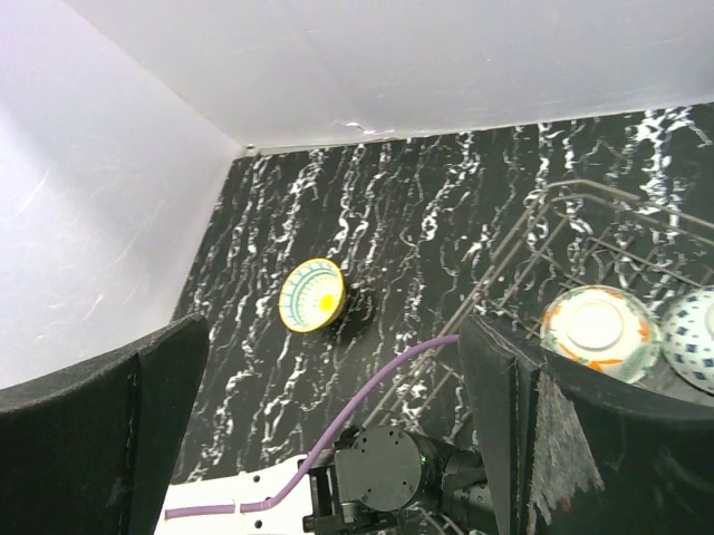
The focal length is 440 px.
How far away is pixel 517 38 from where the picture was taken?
55.5 cm

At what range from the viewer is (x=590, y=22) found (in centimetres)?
50.5

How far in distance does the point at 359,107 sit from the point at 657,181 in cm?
48.0

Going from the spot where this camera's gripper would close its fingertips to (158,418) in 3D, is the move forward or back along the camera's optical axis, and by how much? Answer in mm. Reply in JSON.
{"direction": "back", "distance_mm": 41}

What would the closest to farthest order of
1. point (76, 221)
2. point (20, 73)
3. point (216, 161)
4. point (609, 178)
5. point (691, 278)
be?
1. point (691, 278)
2. point (609, 178)
3. point (20, 73)
4. point (76, 221)
5. point (216, 161)

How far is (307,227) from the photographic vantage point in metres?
0.84

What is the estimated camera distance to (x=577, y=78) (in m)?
0.58

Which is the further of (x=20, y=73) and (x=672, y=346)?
(x=20, y=73)

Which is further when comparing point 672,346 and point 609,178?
point 609,178

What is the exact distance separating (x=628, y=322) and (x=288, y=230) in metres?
0.60

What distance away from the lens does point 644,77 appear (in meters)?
0.55

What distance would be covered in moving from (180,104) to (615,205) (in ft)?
2.82

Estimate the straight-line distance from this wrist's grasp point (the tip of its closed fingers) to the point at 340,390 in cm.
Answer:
54.4

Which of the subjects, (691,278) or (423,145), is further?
(423,145)

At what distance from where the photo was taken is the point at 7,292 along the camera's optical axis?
0.75m

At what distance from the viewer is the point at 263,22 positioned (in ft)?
2.20

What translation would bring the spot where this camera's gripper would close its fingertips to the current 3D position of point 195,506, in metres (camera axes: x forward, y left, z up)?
(0.224, 0.131, -0.185)

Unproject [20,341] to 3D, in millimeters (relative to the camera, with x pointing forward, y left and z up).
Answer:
(774, 602, -125)

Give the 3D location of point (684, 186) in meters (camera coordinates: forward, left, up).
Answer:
(0.526, -0.396, 0.103)

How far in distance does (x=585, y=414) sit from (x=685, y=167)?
0.61 meters

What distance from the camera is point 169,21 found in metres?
0.74

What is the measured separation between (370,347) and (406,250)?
0.16 metres

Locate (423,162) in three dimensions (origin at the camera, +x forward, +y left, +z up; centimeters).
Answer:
(75.4, -11.3, 18.8)

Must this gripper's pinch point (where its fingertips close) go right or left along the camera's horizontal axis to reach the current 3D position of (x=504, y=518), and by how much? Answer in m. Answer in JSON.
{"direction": "right", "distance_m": 0.045}

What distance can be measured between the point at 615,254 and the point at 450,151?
1.025 ft

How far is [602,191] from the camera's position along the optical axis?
0.57 m

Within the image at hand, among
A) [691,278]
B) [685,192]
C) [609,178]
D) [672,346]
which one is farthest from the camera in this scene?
[609,178]
